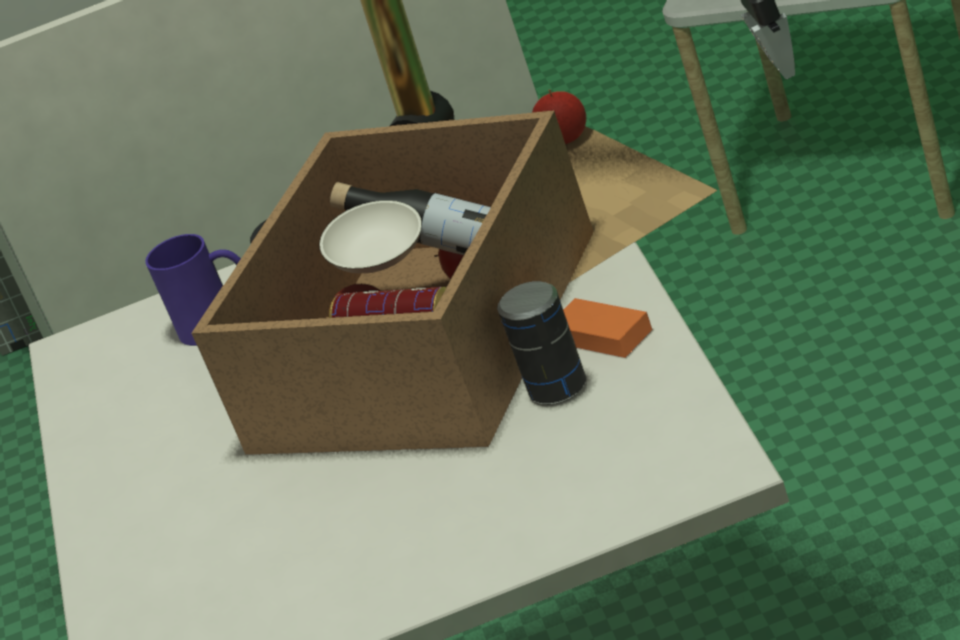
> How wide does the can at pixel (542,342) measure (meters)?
I'd put it at 0.06m.
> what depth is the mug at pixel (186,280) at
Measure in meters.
Approximately 2.89m.
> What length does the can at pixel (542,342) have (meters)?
Maybe 0.13m.
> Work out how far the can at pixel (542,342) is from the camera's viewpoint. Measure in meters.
It's 2.56m away.
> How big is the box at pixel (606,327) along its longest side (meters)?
That's around 0.09m.
